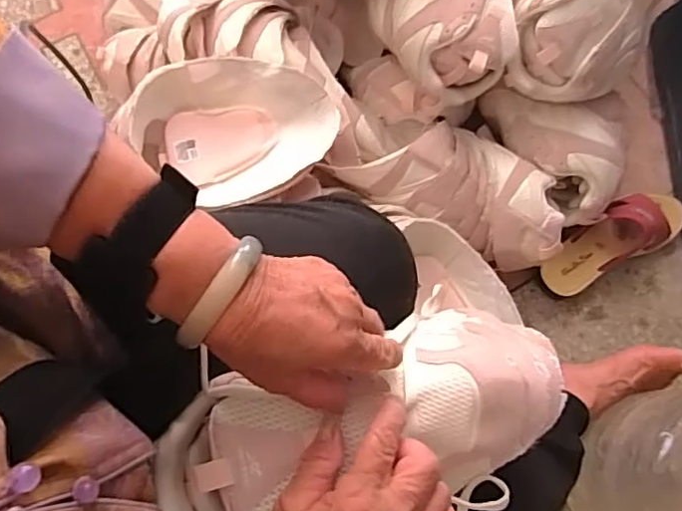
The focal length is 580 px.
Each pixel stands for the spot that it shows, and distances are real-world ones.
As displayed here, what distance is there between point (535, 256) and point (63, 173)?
560 millimetres

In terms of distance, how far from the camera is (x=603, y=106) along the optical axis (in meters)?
0.726

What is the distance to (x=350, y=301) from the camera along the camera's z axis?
30.8 centimetres

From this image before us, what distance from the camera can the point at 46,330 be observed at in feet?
1.044

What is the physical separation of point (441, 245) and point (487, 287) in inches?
2.90

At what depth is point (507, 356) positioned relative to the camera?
380 mm

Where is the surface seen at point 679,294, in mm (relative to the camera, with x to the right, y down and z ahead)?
(466, 54, 778)

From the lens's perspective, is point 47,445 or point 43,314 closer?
point 47,445

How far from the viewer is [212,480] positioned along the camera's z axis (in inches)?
13.45

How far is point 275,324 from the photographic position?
0.296 m

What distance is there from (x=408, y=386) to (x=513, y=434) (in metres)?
0.077

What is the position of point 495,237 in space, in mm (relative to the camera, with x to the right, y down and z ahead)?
(187, -22, 696)

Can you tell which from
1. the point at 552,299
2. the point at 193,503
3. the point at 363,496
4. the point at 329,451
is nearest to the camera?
the point at 363,496

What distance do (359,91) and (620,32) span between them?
1.118ft

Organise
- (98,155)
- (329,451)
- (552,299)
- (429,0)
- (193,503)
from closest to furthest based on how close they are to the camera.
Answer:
(98,155) < (329,451) < (193,503) < (429,0) < (552,299)

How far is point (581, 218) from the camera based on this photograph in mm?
721

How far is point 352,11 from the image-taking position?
0.884 m

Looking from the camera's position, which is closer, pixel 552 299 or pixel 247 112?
pixel 247 112

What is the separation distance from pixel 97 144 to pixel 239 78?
0.420 meters

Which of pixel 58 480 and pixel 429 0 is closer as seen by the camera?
pixel 58 480

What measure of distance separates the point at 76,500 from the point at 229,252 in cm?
13.2

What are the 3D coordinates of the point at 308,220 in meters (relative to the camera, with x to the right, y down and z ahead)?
(-0.023, -0.025, 0.424)

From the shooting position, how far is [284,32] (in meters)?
0.725
